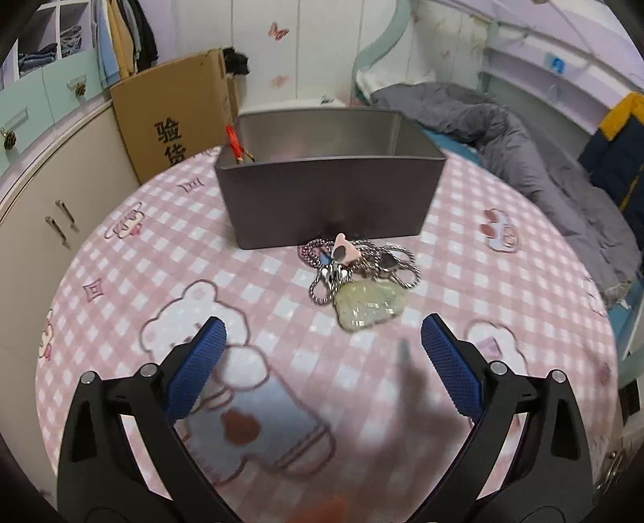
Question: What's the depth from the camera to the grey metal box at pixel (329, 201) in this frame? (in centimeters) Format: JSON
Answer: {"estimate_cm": 15.0}

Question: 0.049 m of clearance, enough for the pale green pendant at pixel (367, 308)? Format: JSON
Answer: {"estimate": true}

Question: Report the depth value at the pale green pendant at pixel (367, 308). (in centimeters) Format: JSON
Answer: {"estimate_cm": 14.2}

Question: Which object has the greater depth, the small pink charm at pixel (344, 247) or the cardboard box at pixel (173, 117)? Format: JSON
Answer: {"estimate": "cardboard box"}

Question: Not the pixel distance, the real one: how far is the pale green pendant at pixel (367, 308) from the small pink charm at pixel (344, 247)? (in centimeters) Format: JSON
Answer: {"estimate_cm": 4.1}

